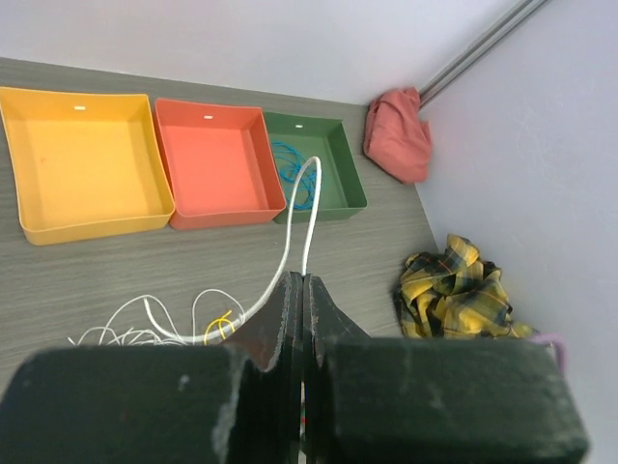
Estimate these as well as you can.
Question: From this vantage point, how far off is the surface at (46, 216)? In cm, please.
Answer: 50.5 centimeters

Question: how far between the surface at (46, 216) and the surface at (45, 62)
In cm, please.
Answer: 25.9 centimeters

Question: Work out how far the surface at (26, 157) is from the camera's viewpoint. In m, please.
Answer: 0.517 meters

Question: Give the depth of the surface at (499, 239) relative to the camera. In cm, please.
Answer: 81.0 centimeters

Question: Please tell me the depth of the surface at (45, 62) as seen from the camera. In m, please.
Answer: 0.581 meters

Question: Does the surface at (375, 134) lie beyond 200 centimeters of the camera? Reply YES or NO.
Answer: NO

